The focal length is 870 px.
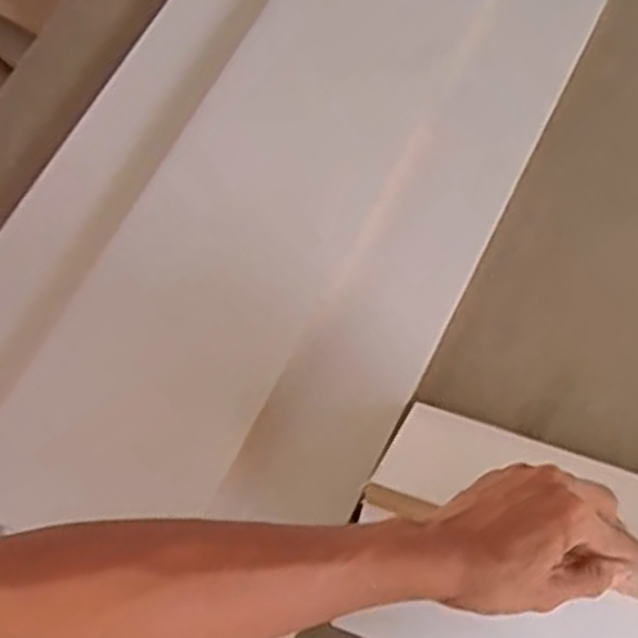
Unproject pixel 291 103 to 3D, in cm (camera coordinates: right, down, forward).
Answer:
(-2.3, -18.0, 78.6)

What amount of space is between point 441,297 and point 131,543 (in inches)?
15.78

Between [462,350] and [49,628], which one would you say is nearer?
[49,628]

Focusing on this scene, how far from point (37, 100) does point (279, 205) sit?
10.48 inches

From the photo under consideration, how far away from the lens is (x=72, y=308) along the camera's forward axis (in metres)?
0.692

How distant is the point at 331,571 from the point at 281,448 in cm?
21.5

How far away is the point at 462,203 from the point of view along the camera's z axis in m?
0.768

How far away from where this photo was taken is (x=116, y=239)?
71.8cm

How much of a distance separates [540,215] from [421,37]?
19.9 centimetres

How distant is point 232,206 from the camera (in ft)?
2.385

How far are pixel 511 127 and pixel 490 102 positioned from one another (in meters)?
0.030

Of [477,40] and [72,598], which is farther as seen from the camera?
[477,40]

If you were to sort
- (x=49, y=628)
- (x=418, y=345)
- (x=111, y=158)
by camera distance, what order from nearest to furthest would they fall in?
(x=49, y=628), (x=418, y=345), (x=111, y=158)

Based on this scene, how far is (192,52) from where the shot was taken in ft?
2.784

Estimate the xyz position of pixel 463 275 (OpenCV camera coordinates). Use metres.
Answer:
(0.121, -0.033, 0.736)

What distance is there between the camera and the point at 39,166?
31.29 inches

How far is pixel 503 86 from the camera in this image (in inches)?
32.63

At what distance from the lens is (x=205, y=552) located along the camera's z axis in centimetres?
40.2

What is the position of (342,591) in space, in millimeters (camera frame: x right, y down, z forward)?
(12, 140, 430)

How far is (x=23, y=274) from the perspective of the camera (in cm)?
73.0

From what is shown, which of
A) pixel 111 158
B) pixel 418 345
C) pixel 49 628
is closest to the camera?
pixel 49 628

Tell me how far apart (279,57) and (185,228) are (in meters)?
0.196

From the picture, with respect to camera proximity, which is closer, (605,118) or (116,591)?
(116,591)
